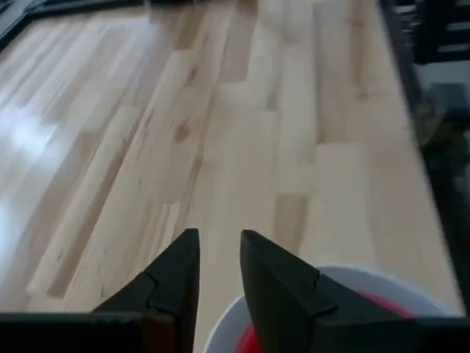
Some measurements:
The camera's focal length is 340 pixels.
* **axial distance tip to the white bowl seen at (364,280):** 8.4 cm
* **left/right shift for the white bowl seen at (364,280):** right: 10.3 cm
